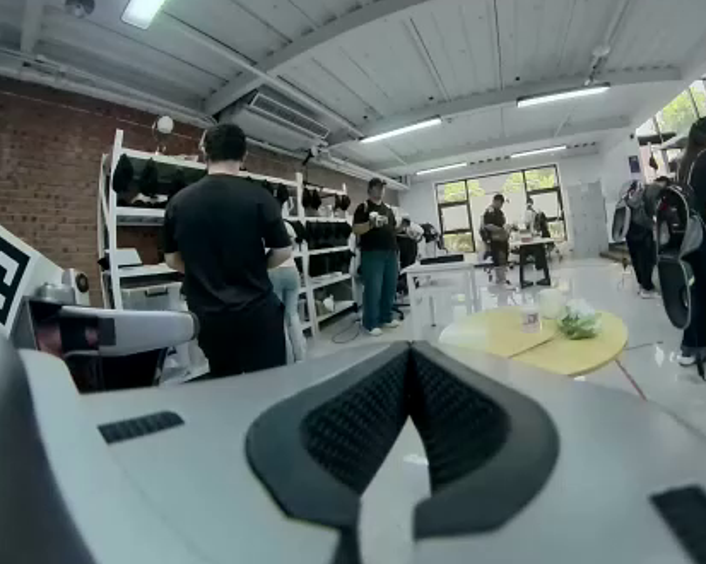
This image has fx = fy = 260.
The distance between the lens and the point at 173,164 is 184.5 cm.
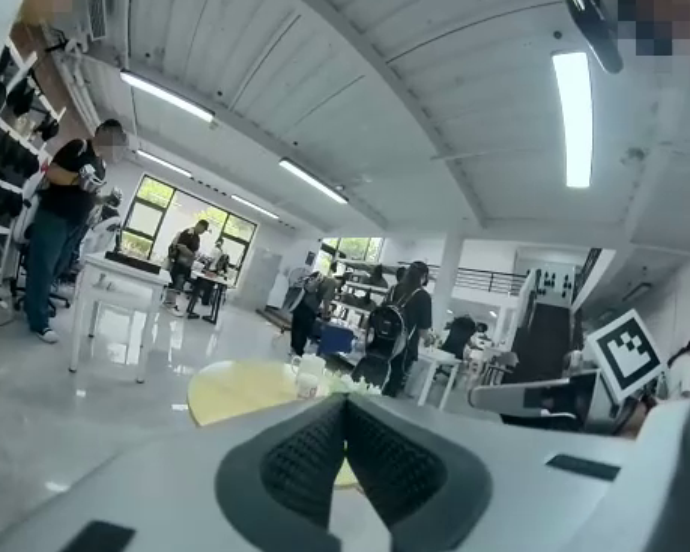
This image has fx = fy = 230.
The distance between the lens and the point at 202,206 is 460.1 cm.
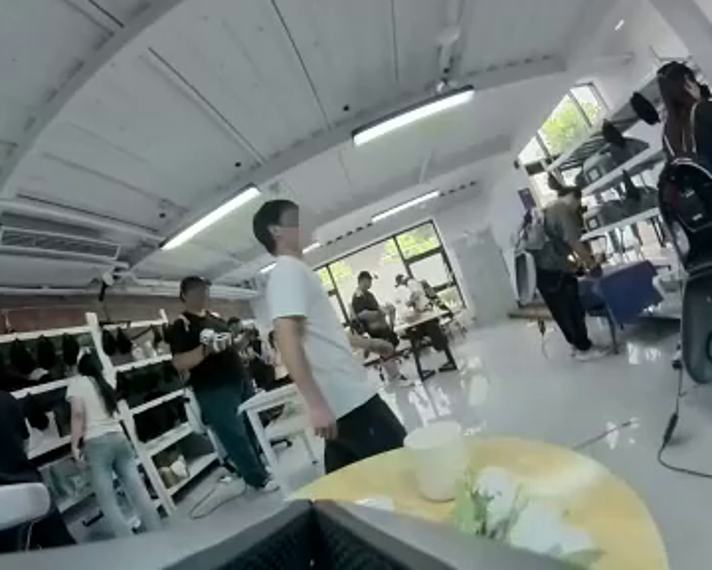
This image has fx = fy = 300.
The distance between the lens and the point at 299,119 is 269.1 cm.
